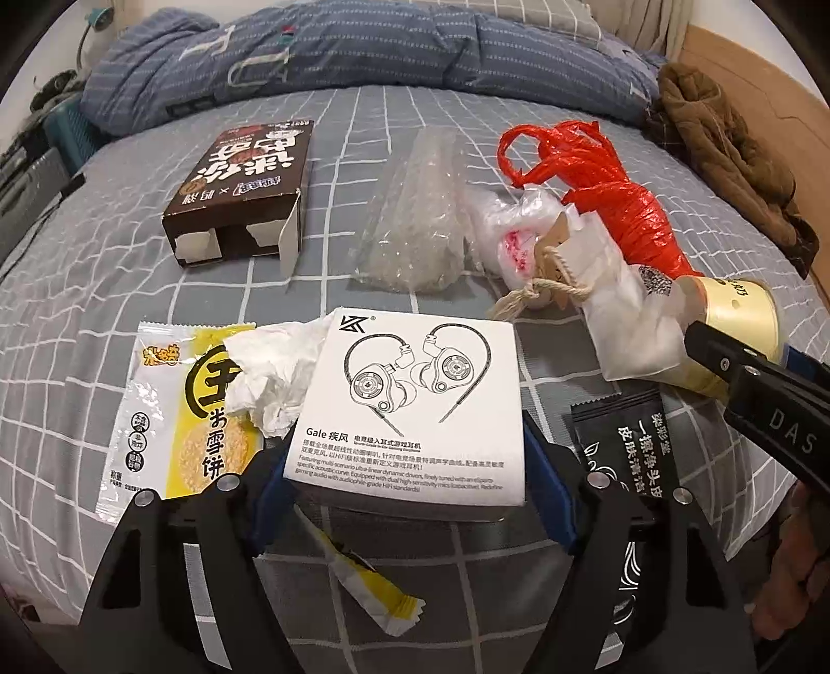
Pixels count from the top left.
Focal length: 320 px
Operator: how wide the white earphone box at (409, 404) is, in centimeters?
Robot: The real-world width of the white earphone box at (409, 404) is close to 6.8 cm.
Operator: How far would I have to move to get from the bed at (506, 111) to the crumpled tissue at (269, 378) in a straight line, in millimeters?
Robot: The segment joining the bed at (506, 111) and the crumpled tissue at (269, 378) has a length of 626 mm.
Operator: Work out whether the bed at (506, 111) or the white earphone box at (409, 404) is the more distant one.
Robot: Of the two, the bed at (506, 111) and the white earphone box at (409, 404), the farther is the bed.
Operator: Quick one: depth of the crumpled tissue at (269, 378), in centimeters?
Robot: In this image, the depth of the crumpled tissue at (269, 378) is roughly 11.2 cm.
